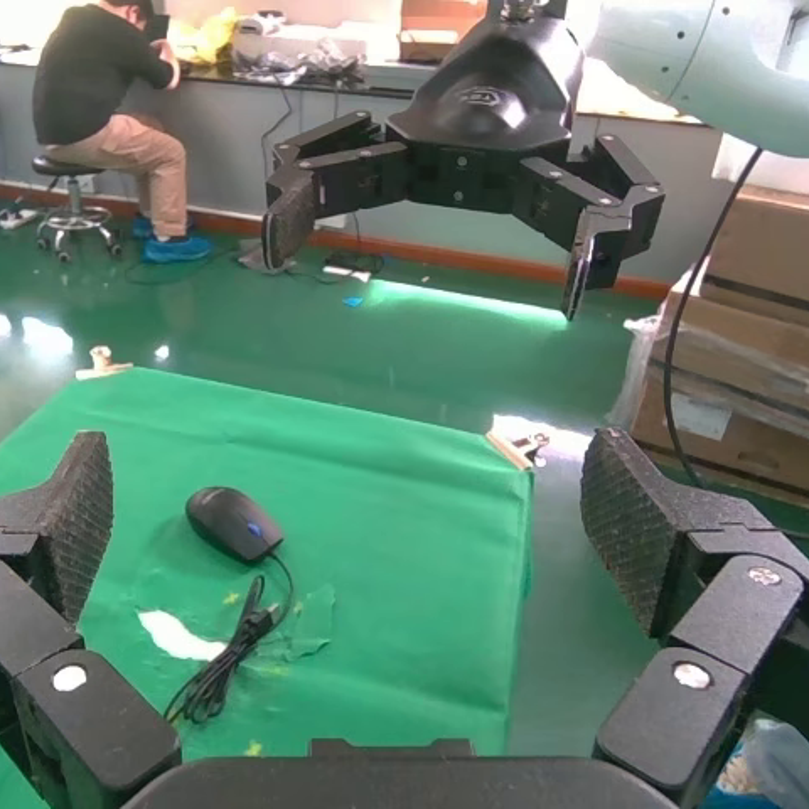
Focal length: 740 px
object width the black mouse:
0.2 ft
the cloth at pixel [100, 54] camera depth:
9.9 ft
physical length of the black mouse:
0.3 ft
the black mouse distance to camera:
2.2 ft
